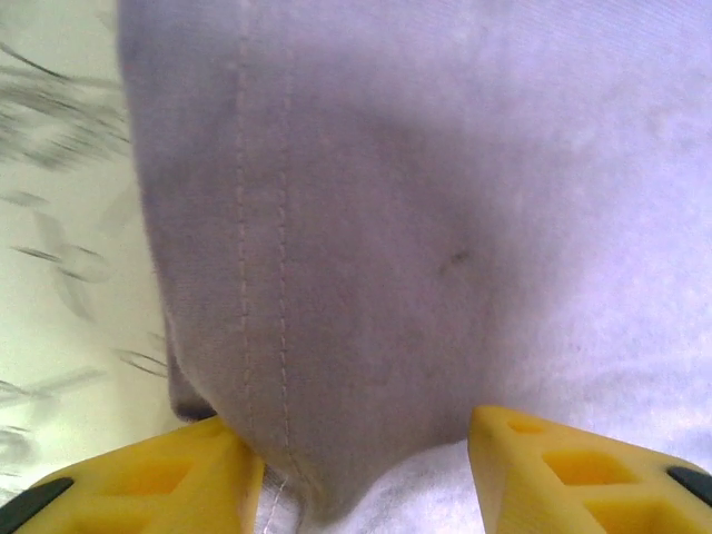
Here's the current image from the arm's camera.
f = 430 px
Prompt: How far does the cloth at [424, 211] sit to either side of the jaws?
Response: right: 1.2 centimeters

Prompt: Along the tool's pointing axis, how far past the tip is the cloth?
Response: roughly 2.2 centimeters

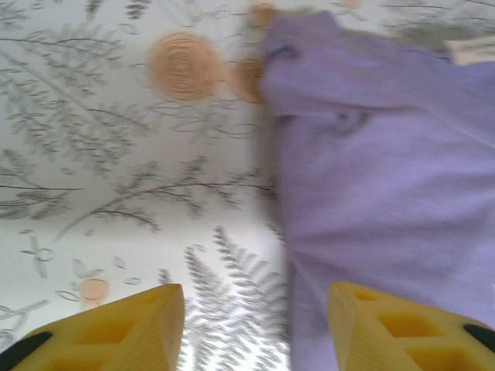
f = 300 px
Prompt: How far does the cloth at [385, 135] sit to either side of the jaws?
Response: right: 6.2 centimeters

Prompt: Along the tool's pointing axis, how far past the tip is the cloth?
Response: roughly 6.8 centimeters

